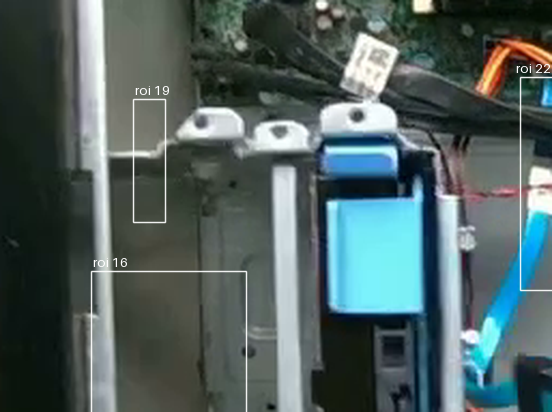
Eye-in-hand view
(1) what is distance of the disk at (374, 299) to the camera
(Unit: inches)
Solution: 7.7
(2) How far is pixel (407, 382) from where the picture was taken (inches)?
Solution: 7.8
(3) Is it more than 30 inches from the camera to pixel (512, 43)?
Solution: Nope.
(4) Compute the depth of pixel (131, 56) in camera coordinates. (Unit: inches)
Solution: 10.9
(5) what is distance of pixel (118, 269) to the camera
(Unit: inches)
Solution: 10.7
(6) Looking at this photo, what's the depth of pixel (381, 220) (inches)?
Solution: 7.6
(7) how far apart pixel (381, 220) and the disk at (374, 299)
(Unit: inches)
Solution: 0.7
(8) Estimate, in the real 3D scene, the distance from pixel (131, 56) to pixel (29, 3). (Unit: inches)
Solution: 3.4
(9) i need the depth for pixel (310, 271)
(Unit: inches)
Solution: 8.1
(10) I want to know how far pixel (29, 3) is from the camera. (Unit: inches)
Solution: 7.4
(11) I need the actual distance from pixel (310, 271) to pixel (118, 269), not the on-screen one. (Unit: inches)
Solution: 3.3
